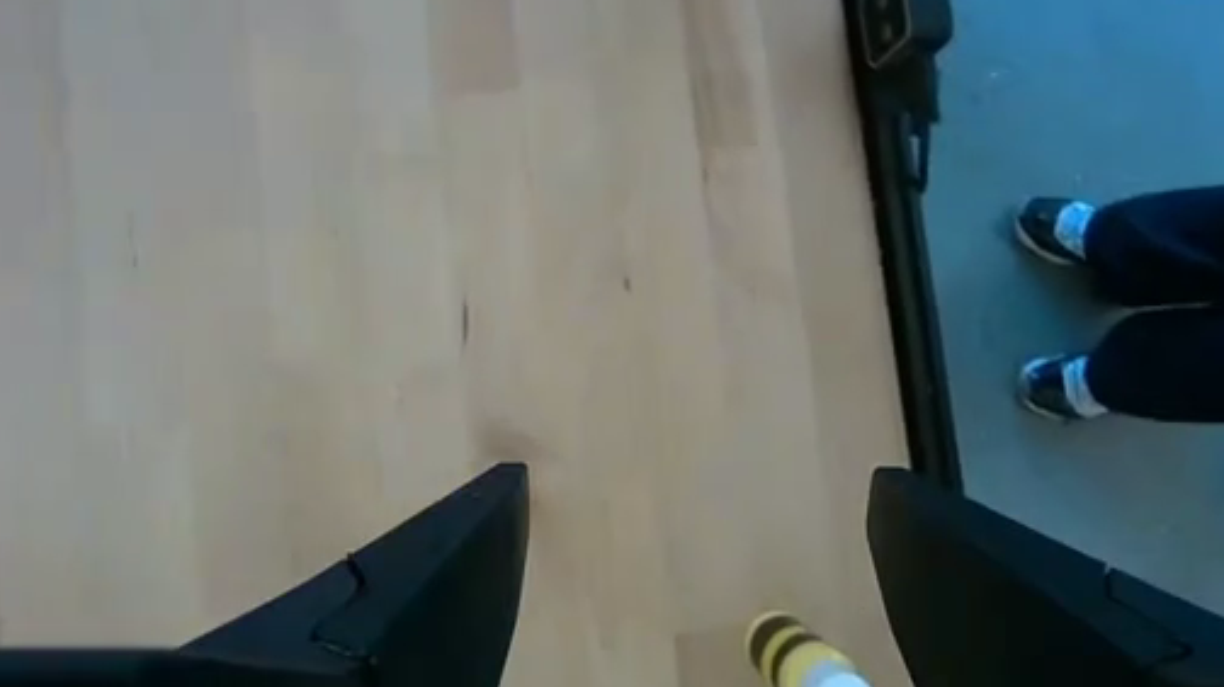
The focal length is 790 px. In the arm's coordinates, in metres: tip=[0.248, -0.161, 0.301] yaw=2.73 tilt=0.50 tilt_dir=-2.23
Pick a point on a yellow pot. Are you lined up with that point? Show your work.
Yellow pot: pixel (809, 676)
Where the gripper would land: (568, 479)
Gap right in the image: about 0.100 m
Gap up in the image: about -0.083 m
Image right, in the arm's axes = (cos(yaw), sin(yaw)) = (cos(2.73), sin(2.73)) = (-0.916, 0.400)
Image up, in the arm's axes = (-sin(yaw), cos(yaw)) = (-0.400, -0.916)
Move = gap right * image right + gap up * image up = 0.100 * (-0.916, 0.400) + (-0.083) * (-0.400, -0.916) = (-0.058, 0.116) m
New position = tip + move = (0.248, -0.161) + (-0.058, 0.116) = (0.190, -0.045) m
Length of the move = sqrt((-0.058)^2 + 0.116^2) = 0.130 m
Lined up (within 0.02 m)? 0.130 >= 0.02, so no
